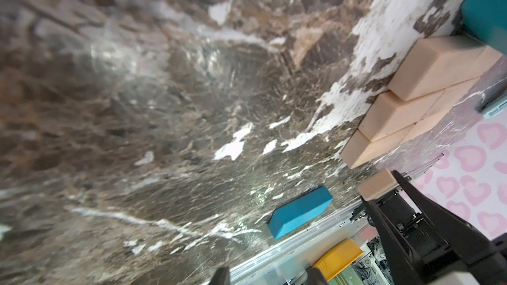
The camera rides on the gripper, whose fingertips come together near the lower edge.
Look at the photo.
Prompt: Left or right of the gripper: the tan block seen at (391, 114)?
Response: right

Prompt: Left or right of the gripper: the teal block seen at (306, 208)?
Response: right

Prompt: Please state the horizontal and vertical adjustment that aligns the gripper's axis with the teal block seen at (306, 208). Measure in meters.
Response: 0.033 m right, 0.052 m down

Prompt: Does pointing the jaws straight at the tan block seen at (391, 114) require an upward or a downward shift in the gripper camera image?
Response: up

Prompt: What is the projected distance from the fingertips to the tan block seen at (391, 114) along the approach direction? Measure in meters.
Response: 0.078 m

